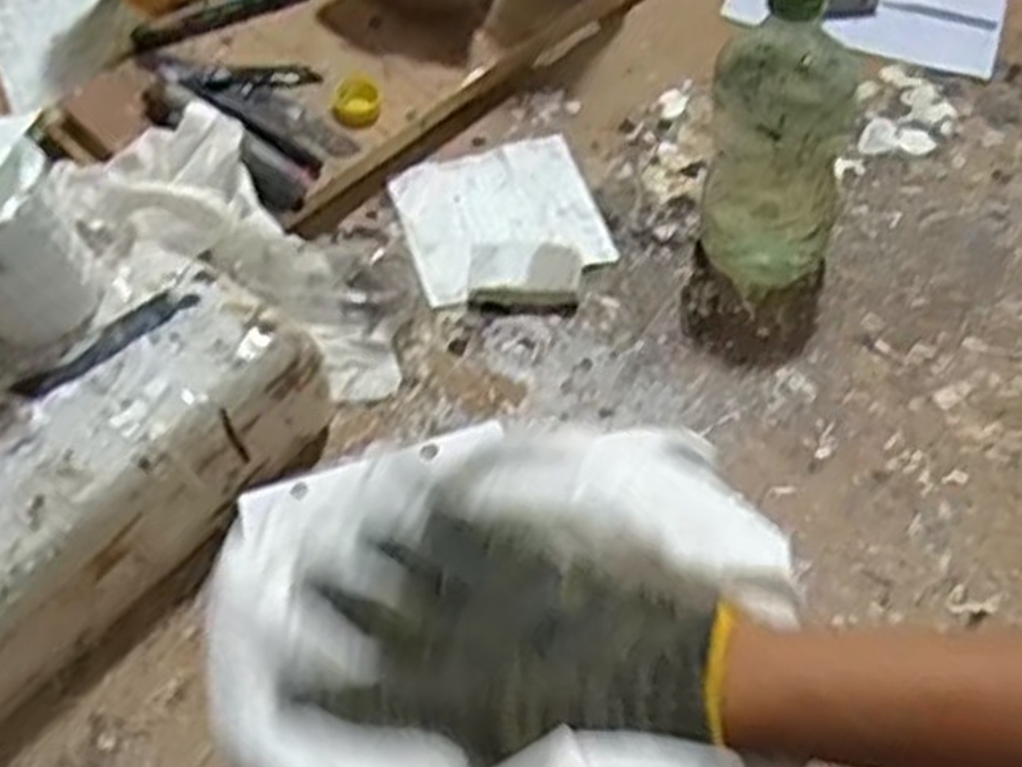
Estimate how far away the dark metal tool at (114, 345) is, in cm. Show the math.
Edge pixels: (21, 397), (187, 293)
Real span parallel to the image plane ≈ 10.0 cm
Span in the image = √((187 − 21)² + (397 − 293)²) = 196 px
Focal length ≈ 1160 px
Distance = focal length × real span ÷ span in the image = 1160 × 10.0 ÷ 196 = 59.2 cm
